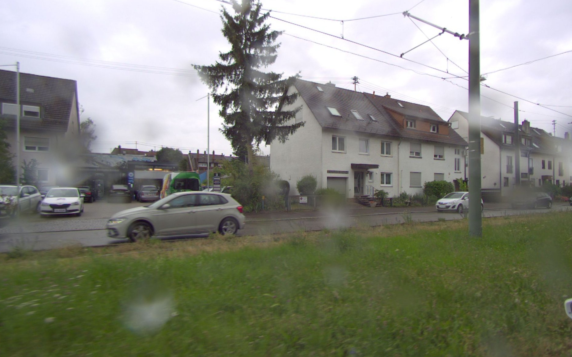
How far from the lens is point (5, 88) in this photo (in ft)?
103

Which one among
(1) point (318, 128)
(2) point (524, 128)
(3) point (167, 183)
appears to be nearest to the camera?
(3) point (167, 183)

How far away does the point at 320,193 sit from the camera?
21427 mm

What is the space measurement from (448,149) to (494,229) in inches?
1131

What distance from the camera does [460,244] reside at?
21.1 feet

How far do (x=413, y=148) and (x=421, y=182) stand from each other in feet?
11.7

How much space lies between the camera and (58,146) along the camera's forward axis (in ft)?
100.0

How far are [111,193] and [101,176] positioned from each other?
5.85m

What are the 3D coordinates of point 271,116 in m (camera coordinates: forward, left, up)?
(20.79, 1.01, 4.12)

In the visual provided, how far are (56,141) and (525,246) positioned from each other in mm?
37329

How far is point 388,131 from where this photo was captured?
28.7 meters

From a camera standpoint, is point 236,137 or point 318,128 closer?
point 236,137

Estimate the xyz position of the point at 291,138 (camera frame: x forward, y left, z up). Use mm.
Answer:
(29239, -573, 3730)

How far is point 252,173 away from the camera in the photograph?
21.9 metres

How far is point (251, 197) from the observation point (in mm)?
19435

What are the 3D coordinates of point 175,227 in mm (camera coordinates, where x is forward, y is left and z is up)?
(8788, 3223, -1381)

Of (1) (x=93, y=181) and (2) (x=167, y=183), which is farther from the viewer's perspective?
(1) (x=93, y=181)

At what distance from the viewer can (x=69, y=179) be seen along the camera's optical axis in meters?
29.9

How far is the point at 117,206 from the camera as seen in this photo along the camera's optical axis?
2139 centimetres

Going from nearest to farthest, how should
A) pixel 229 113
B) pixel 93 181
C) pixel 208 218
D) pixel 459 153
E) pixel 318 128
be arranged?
pixel 208 218 → pixel 229 113 → pixel 318 128 → pixel 93 181 → pixel 459 153

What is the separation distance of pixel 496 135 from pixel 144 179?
146 ft

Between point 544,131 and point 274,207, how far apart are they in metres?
60.1
